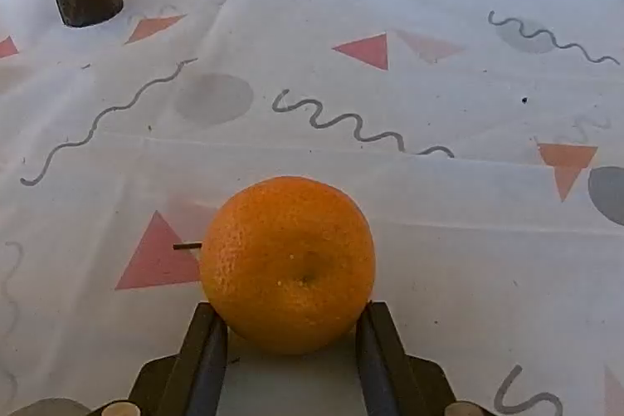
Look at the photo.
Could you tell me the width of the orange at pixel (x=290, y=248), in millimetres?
39mm
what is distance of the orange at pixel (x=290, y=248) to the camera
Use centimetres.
10.6cm
